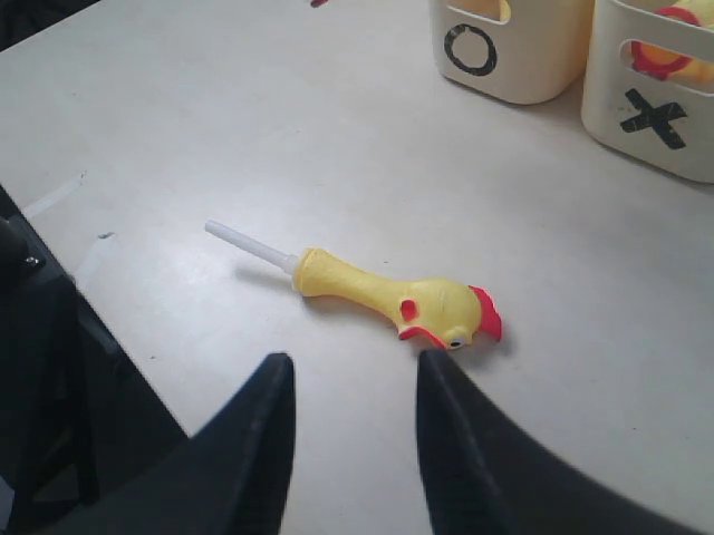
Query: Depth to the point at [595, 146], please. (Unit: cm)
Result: 51.9
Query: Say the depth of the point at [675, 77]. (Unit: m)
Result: 0.417
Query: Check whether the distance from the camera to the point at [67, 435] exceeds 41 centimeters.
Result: Yes
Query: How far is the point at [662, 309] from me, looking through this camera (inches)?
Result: 16.0
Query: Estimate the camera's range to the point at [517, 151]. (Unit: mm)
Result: 532
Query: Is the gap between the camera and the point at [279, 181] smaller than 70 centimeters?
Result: Yes
